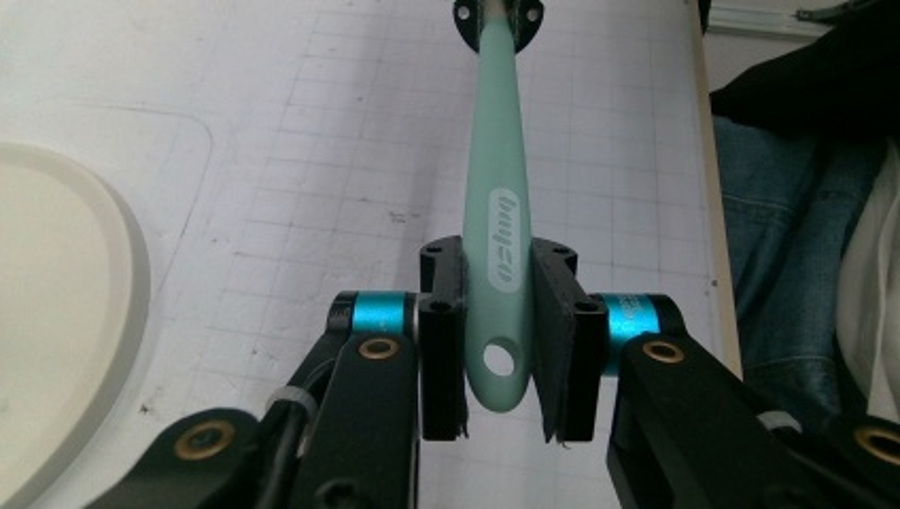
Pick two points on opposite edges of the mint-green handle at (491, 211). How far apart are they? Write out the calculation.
Actual span ≈ 1.6 cm
Edges: (465, 212), (526, 211)
Span in pixels = sqrt((526 - 465)^2 + (212 - 211)^2) = 61 px
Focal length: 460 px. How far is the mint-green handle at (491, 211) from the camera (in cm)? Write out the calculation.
Distance from the camera = focal length * actual span / span in pixels = 460 * 1.6 / 61 = 12.1 cm
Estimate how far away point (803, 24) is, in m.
1.185
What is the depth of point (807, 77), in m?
0.315
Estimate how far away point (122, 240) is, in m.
0.228
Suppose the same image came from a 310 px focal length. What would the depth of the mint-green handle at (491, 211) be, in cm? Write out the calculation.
Distance from the camera = focal length * actual span / span in pixels = 310 * 1.6 / 61 = 8.1 cm
